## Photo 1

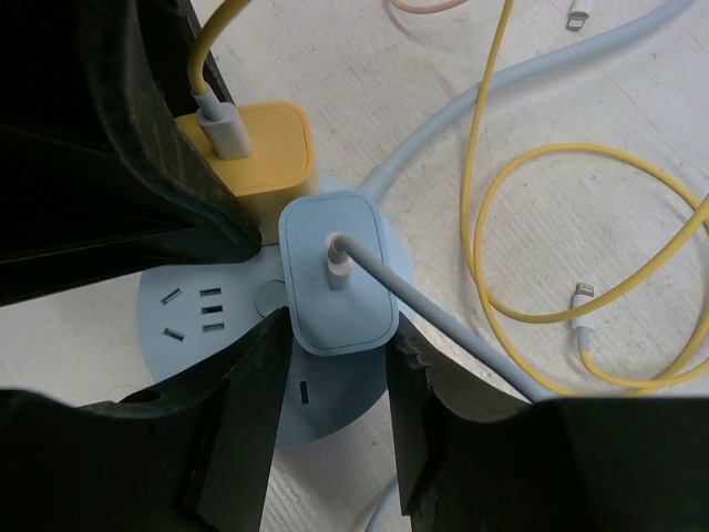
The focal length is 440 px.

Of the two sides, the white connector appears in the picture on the left.
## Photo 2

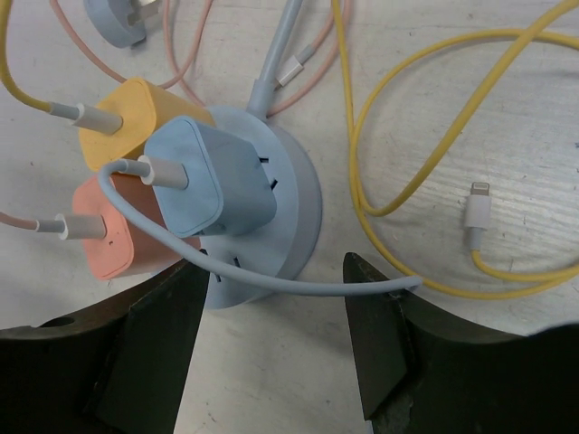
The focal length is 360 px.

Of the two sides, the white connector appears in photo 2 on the right.
